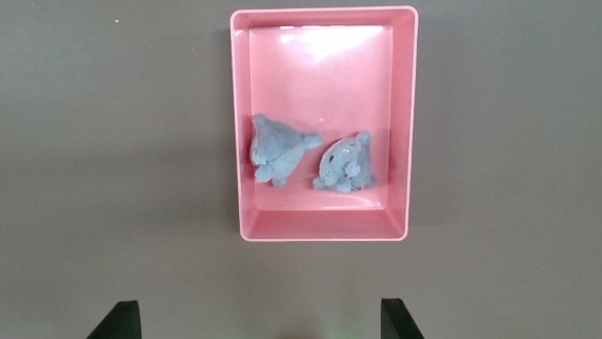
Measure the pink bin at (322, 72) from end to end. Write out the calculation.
True size ≈ 32.6 cm
Edges: (323, 9), (325, 241)
Size in pixels = √((325 - 323)² + (241 - 9)²) = 232 px
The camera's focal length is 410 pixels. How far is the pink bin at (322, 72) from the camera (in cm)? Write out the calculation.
Depth = focal length · true size / size in pixels = 410 · 32.6 / 232 = 57.6 cm
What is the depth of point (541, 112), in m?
0.628
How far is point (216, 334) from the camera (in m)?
0.758
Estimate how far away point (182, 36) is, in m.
0.628
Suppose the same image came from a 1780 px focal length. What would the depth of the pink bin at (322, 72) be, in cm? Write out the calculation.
Depth = focal length · true size / size in pixels = 1780 · 32.6 / 232 = 250.1 cm
